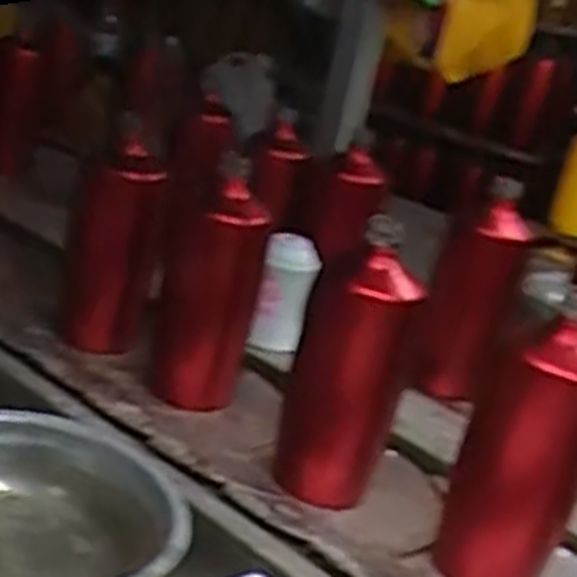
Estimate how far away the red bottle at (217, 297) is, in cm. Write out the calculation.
Edge pixels: (244, 157), (180, 408)
Actual span ≈ 21.8 cm
Span in pixels = √((244 - 180)² + (408 - 157)²) = 259 px
Focal length ≈ 980 px
Distance from the camera = focal length × actual span / span in pixels = 980 × 21.8 / 259 = 82.5 cm
